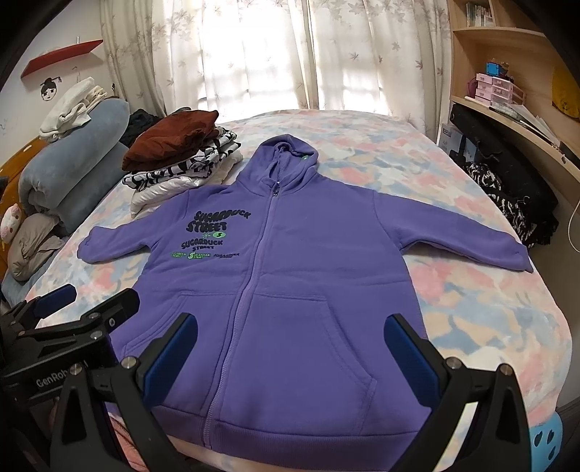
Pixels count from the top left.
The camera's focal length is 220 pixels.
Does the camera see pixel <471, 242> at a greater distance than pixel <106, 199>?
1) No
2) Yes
1)
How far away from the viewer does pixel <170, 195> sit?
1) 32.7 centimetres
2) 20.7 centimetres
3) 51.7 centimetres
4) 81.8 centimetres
3)
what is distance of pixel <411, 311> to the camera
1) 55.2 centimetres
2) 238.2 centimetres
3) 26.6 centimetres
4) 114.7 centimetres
3)
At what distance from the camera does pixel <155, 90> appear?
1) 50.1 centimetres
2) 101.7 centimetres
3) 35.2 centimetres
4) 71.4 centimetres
2)
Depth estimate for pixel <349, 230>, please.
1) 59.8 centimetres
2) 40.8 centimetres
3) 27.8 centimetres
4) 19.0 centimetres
2)
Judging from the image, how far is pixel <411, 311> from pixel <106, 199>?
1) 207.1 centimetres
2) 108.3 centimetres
2)
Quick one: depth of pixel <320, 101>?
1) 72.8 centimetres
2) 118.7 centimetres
2)
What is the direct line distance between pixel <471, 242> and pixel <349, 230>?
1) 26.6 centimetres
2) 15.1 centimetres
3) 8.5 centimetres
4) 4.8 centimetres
1)
